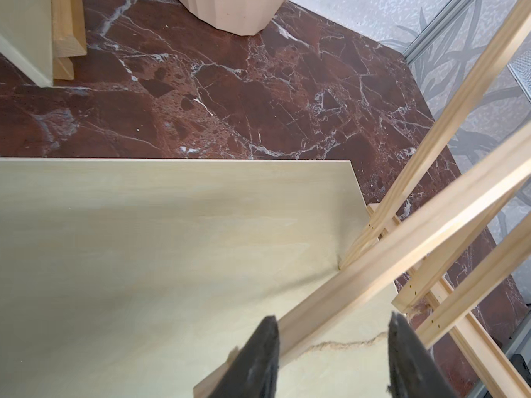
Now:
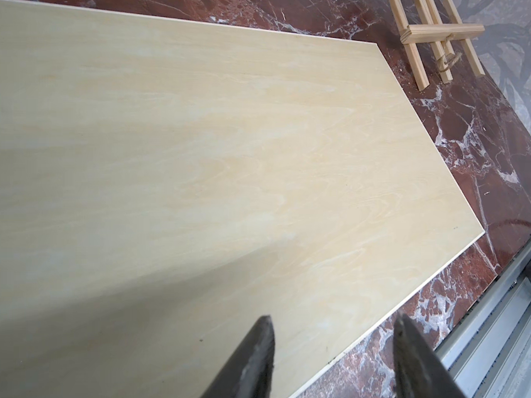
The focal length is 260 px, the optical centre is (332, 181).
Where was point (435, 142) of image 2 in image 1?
hidden
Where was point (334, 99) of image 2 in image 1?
[293, 232]
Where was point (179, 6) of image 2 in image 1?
[149, 139]
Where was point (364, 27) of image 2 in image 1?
[342, 141]
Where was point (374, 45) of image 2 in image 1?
[348, 162]
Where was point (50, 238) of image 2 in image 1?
out of view
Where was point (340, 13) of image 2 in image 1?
[320, 127]
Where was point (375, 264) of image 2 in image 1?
out of view
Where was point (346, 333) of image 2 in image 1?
out of view
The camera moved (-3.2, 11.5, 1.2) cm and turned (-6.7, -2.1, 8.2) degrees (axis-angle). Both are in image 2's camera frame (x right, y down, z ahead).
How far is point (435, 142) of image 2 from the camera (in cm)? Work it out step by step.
Match in image 1: hidden, so can't triangulate
Estimated depth ≈ 38.3 cm
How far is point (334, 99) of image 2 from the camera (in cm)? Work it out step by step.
Match in image 1: (293, 232)
Lens distortion: small, but non-square pixels can throw off triangulation
Estimated depth ≈ 30.0 cm
